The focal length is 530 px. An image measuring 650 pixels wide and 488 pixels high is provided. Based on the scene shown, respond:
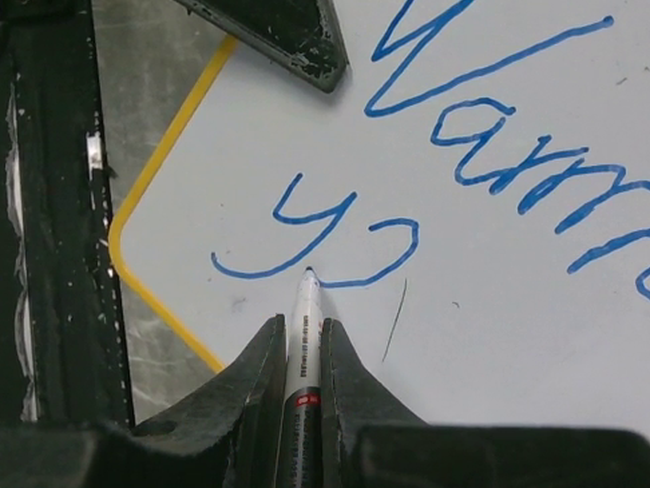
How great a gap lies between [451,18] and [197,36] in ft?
0.99

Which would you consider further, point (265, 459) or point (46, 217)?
point (46, 217)

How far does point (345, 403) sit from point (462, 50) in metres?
0.13

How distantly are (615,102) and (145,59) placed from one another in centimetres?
36.0

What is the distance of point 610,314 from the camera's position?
16.0 centimetres

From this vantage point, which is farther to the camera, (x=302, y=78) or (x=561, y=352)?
(x=302, y=78)

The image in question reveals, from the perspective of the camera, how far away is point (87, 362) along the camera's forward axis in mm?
361

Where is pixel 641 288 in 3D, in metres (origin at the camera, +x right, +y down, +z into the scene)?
(0.095, 0.013, 0.157)

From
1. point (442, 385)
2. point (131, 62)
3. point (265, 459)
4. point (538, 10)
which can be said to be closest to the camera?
point (265, 459)

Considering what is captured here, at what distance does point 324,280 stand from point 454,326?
0.05 metres

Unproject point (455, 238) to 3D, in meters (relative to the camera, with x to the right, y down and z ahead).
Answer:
(0.044, -0.002, 0.176)

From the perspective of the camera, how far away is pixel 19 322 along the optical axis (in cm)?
36.6

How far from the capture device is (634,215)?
0.514 ft

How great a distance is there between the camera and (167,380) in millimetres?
360

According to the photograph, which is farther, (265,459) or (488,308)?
(488,308)

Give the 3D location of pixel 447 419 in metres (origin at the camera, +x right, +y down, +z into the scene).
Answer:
(0.043, 0.062, 0.182)

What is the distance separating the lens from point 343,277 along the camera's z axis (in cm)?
19.2

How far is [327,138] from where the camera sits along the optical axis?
0.19 m

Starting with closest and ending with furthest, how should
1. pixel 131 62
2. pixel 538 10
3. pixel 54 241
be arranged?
pixel 538 10 < pixel 54 241 < pixel 131 62

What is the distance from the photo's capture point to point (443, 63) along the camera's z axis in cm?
17.3

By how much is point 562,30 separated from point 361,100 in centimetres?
6.5

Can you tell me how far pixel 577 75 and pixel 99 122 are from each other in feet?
1.15

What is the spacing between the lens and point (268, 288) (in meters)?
0.20
